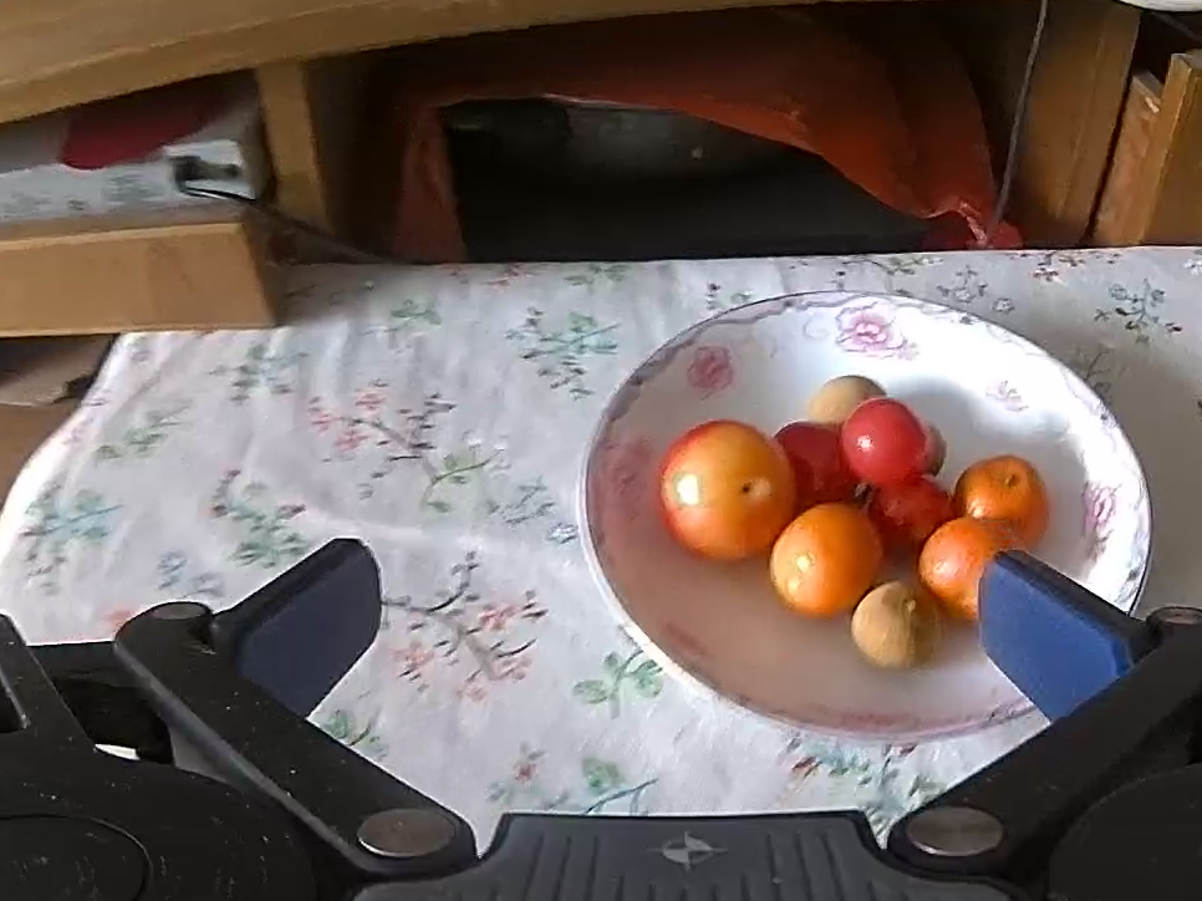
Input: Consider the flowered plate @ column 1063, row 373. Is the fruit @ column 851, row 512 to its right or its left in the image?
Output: left
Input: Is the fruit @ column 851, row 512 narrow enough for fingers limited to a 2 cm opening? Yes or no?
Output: no
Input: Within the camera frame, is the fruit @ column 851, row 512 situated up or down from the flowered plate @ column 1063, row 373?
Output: down
